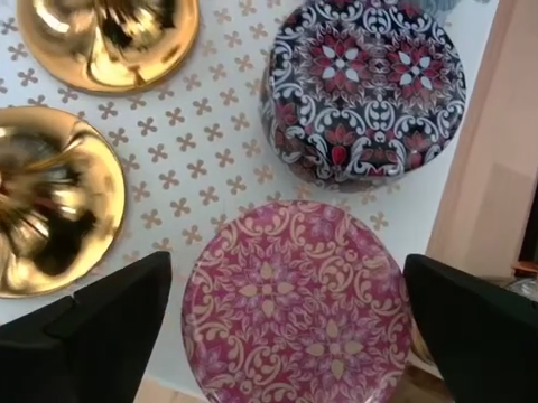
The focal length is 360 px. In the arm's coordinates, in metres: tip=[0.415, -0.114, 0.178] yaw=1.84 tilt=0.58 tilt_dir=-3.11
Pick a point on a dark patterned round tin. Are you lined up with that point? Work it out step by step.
Dark patterned round tin: at (367, 91)
Going straight down, the gripper lands at: (285, 268)
Error right in the image ≈ 0.020 m
Error up in the image ≈ 0.049 m
Image right, in the arm's axes = (cos(yaw), sin(yaw)) = (cos(1.84), sin(1.84)) = (-0.266, 0.964)
Image up, in the arm's axes = (-sin(yaw), cos(yaw)) = (-0.964, -0.266)
Move = error right × image right + error up × image up = 0.020 × (-0.266, 0.964) + 0.049 × (-0.964, -0.266) = (-0.053, 0.006) m
Goal = tip + move = (0.415, -0.114) + (-0.053, 0.006) = (0.362, -0.108) m
Length of the move = √((-0.053)² + 0.006²) = 0.053 m
Lined up (within 0.02 m)? 0.053 ≥ 0.02, so no
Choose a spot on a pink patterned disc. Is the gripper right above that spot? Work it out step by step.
Pink patterned disc: at (299, 297)
Going straight down, the gripper lands at: (285, 268)
Error right in the image ≈ 0.000 m
Error up in the image ≈ -0.008 m
Image right, in the arm's axes = (cos(yaw), sin(yaw)) = (cos(1.84), sin(1.84)) = (-0.266, 0.964)
Image up, in the arm's axes = (-sin(yaw), cos(yaw)) = (-0.964, -0.266)
Move = error right × image right + error up × image up = 0.000 × (-0.266, 0.964) + (-0.008) × (-0.964, -0.266) = (0.008, 0.002) m
Goal = tip + move = (0.415, -0.114) + (0.008, 0.002) = (0.423, -0.112) m
Length of the move = √(0.008² + 0.002²) = 0.008 m
Lined up (within 0.02 m)? 0.008 < 0.02, so yes
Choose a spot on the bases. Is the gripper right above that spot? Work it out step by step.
Bases: at (18, 213)
Going straight down, the gripper lands at: (285, 268)
Error right in the image ≈ -0.084 m
Error up in the image ≈ 0.017 m
Image right, in the arm's axes = (cos(yaw), sin(yaw)) = (cos(1.84), sin(1.84)) = (-0.266, 0.964)
Image up, in the arm's axes = (-sin(yaw), cos(yaw)) = (-0.964, -0.266)
Move = error right × image right + error up × image up = -0.084 × (-0.266, 0.964) + 0.017 × (-0.964, -0.266) = (0.006, -0.085) m
Goal = tip + move = (0.415, -0.114) + (0.006, -0.085) = (0.421, -0.199) m
Length of the move = √(0.006² + (-0.085)²) = 0.085 m
Lined up (within 0.02 m)? 0.085 ≥ 0.02, so no
